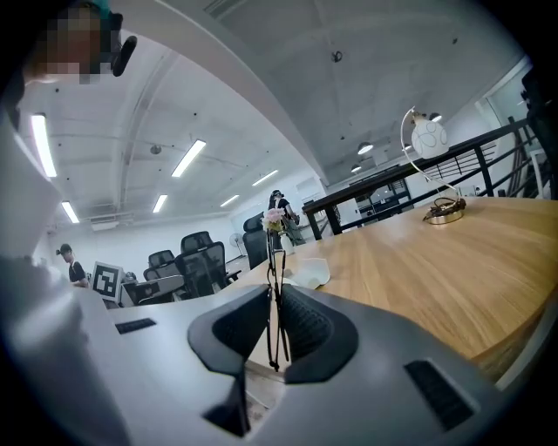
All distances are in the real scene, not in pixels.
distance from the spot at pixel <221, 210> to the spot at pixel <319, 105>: 19 feet
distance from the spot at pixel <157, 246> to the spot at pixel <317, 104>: 23 feet
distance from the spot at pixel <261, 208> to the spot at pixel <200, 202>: 9 feet
